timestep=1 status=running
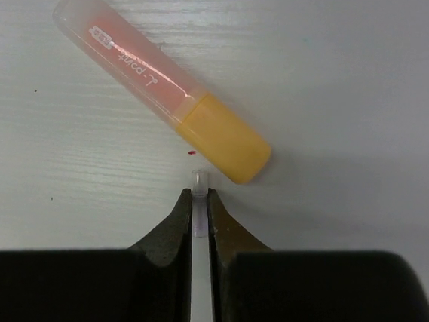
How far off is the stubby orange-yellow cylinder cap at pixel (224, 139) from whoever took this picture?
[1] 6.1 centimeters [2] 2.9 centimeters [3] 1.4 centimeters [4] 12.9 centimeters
4
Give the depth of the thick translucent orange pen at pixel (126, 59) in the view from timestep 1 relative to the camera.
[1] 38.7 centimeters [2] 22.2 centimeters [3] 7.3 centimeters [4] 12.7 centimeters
4
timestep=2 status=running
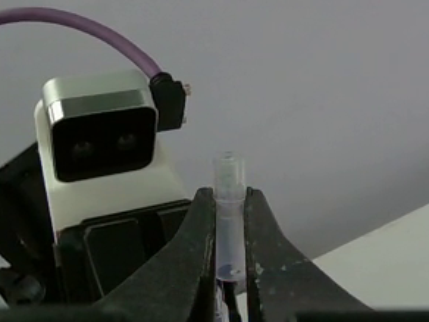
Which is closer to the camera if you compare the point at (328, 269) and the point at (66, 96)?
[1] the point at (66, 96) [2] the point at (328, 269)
1
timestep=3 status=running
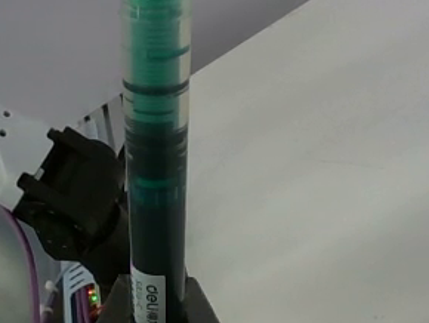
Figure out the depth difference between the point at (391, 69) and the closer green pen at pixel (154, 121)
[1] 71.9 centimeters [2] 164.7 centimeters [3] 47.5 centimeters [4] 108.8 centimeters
3
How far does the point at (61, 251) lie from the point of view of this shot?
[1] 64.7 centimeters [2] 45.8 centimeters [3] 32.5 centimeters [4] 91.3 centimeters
2
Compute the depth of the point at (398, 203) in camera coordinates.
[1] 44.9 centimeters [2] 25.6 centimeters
1
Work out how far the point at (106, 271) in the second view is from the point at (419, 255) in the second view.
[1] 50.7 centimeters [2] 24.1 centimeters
1
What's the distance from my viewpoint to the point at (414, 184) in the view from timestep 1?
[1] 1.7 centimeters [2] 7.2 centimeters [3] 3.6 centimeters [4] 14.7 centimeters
4
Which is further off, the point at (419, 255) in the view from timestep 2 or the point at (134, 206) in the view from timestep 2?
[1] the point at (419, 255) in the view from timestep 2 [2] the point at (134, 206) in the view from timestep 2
1
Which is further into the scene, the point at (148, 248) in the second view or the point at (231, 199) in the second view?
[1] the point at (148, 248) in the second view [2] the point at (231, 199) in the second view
1
